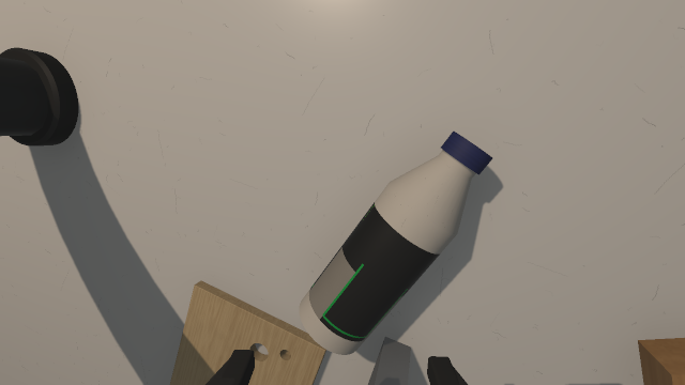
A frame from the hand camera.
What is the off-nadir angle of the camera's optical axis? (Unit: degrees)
18
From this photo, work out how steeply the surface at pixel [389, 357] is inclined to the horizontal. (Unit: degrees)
90
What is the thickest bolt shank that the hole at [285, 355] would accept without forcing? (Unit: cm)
1
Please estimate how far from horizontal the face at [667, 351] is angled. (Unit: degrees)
90
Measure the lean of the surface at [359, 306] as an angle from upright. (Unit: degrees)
80
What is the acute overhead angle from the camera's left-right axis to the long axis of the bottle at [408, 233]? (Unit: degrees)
56
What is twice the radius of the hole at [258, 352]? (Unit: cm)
2
